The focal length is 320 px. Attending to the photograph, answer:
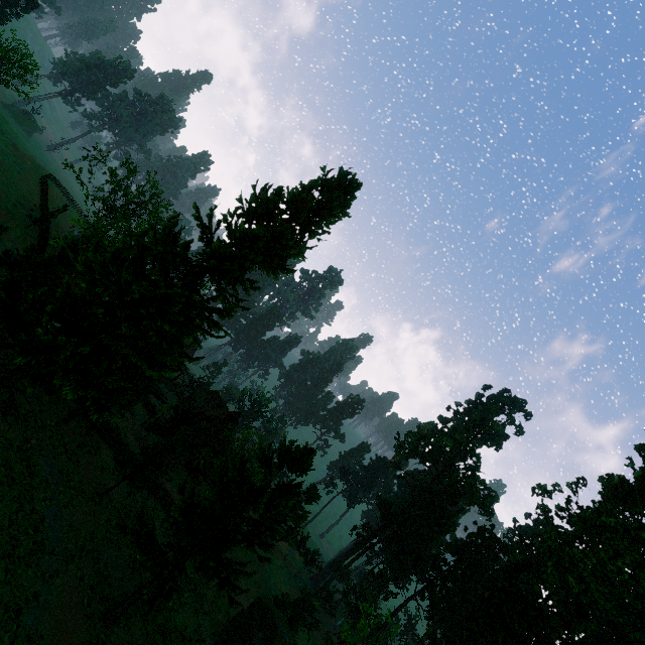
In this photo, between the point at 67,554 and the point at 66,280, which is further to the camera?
the point at 67,554

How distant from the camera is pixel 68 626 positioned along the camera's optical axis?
1579 cm

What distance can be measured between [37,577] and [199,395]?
41070 millimetres

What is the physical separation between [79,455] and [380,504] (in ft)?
165

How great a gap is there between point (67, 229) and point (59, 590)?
69265 millimetres

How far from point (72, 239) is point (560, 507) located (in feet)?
146

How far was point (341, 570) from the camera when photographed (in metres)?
50.8

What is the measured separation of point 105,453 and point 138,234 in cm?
2045

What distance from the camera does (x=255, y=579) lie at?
38250 millimetres

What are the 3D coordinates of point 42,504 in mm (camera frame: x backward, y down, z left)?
(-18422, 10391, 15975)

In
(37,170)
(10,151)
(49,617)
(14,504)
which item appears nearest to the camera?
(49,617)

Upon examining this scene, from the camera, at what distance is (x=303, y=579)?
176 ft

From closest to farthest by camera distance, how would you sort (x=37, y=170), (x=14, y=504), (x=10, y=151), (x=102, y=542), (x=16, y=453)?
(x=14, y=504) < (x=16, y=453) < (x=102, y=542) < (x=10, y=151) < (x=37, y=170)

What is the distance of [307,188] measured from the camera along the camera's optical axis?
17.0 m

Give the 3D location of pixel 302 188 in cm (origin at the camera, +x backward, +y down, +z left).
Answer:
(-1705, -706, 104)

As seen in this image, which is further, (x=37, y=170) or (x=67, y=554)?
(x=37, y=170)

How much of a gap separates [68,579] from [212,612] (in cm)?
1457

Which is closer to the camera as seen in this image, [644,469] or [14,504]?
[14,504]

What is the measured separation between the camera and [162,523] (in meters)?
28.3

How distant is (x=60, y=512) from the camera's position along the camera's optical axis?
1920 centimetres

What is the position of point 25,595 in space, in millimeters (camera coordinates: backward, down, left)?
(-15125, 12785, 13920)

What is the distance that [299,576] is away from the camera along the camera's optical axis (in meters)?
53.6

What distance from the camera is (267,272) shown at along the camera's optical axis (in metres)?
18.2
